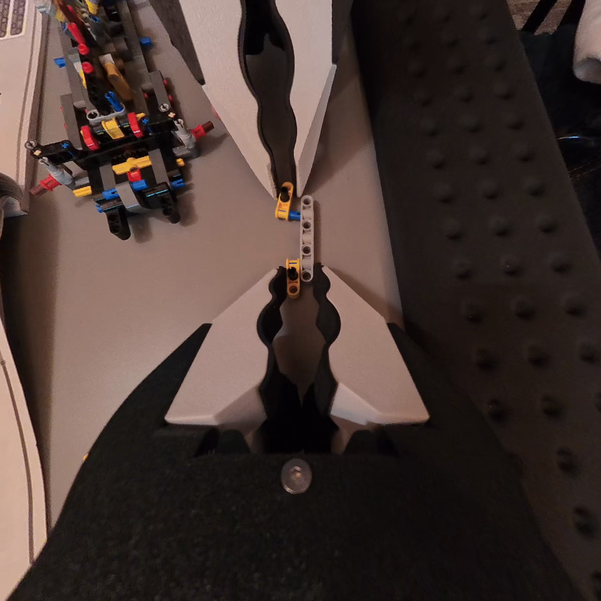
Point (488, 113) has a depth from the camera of 15 centimetres.
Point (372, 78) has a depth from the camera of 17 centimetres.
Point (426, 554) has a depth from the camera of 4 centimetres.
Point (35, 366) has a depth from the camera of 15 centimetres.
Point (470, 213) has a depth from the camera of 13 centimetres.
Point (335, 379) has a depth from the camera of 7 centimetres.
